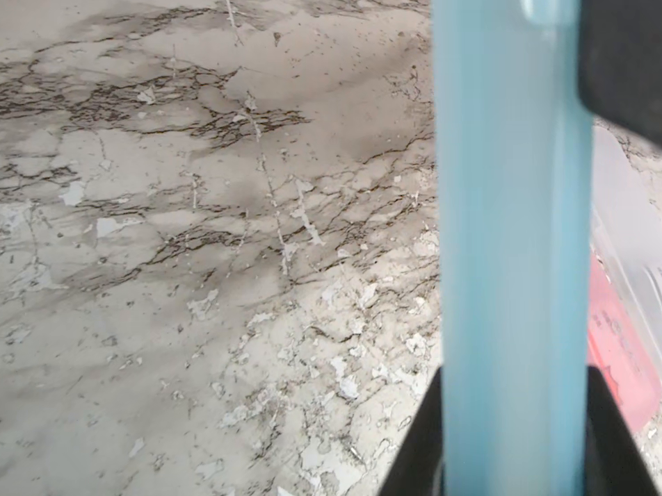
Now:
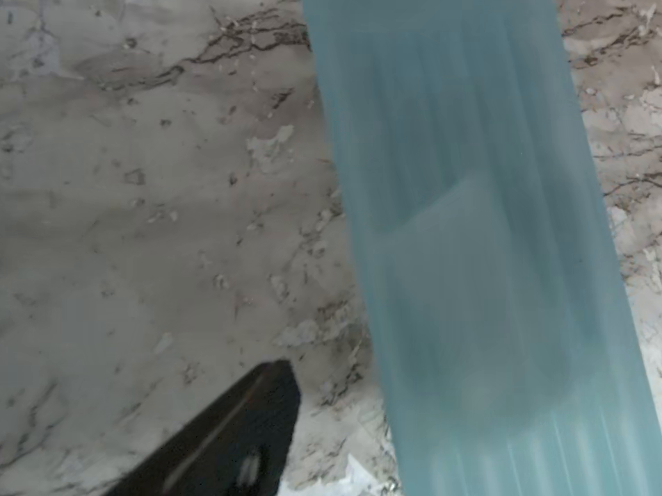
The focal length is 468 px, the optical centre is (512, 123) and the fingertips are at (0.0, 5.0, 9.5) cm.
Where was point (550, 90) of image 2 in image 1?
[370, 243]
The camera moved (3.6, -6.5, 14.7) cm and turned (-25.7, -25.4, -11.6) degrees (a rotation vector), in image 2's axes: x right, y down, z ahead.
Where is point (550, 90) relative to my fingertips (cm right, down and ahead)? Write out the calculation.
Same point in image 1: (370, 243)
Lens distortion: small, but non-square pixels can throw off triangulation
Estimated depth ≈ 16.6 cm
Right of the camera = (x - centre x) * depth / focal length = (550 - 512) * 16.6 / 468 = 1.3 cm
Down from the camera = (y - centre y) * depth / focal length = (90 - 123) * 16.6 / 468 = -1.2 cm
From the fingertips = (right, down, depth) - fingertips = (1.3, -1.2, 16.6) - (0.0, 5.0, 9.5) = (1.3, -6.2, 7.1) cm
Between the fingers? no
